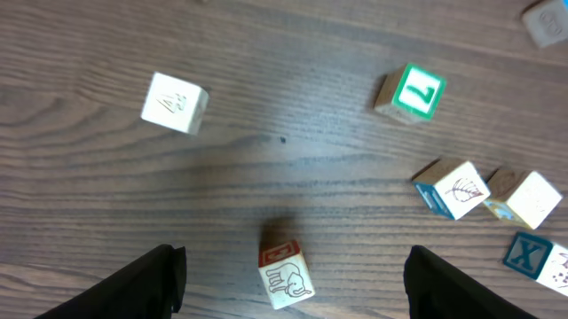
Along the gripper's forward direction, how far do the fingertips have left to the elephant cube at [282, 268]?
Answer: 2.5in or so.
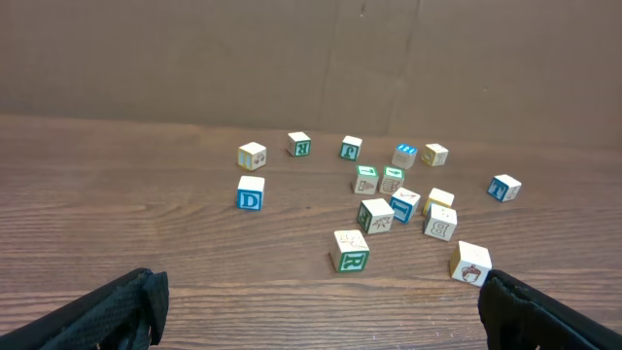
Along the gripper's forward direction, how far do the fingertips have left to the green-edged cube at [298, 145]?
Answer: 16.5in or so.
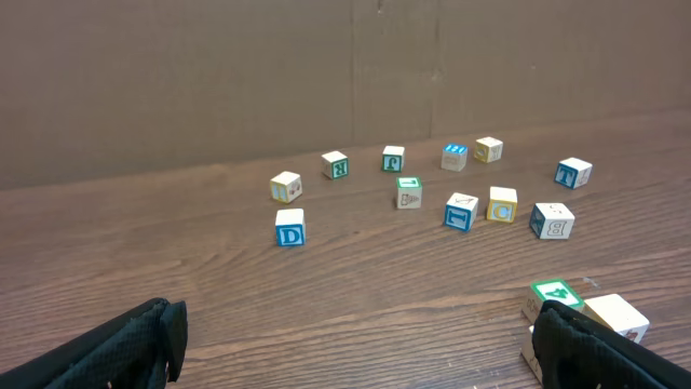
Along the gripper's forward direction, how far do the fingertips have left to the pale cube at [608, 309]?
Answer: 5.0in or so.
